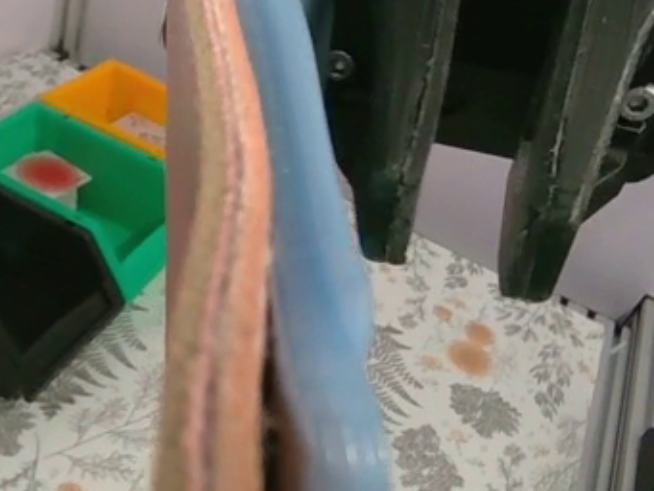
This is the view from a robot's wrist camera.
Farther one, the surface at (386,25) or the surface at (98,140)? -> surface at (98,140)
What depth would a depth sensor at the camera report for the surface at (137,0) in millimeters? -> 951
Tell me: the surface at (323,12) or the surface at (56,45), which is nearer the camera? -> surface at (323,12)
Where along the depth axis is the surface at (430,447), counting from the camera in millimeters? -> 645
